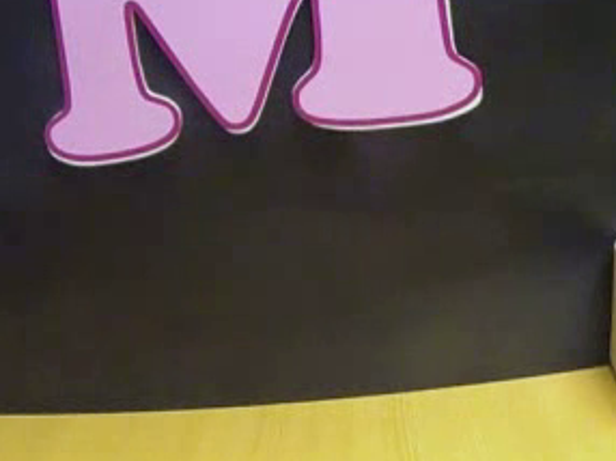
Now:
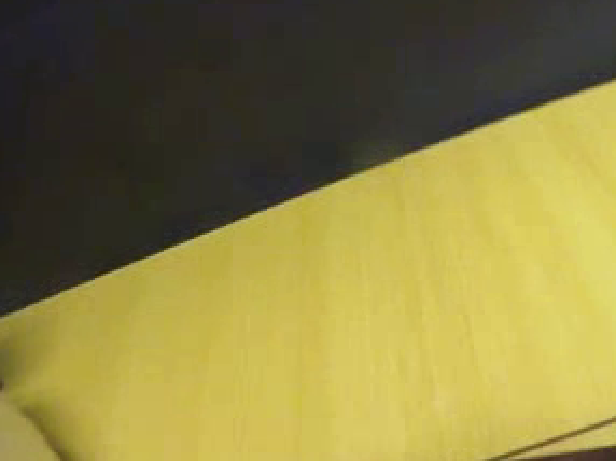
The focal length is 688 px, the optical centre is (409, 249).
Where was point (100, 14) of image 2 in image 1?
[84, 248]
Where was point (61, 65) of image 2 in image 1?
[47, 272]
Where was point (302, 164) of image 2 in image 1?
[197, 386]
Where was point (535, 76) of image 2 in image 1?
[387, 364]
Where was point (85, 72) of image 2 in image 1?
[62, 281]
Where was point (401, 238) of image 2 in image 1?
out of view
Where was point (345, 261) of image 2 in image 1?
out of view
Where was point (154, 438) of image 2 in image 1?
out of view
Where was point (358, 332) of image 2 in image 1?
out of view
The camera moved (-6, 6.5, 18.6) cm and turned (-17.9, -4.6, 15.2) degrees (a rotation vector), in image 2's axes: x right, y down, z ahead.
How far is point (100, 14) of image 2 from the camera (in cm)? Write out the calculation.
In image 1: (84, 248)
Lens distortion: too large to triangulate
Estimated depth: about 39.6 cm
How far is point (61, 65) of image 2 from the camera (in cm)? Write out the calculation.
In image 1: (47, 272)
Lens distortion: too large to triangulate
Estimated depth: about 41.7 cm
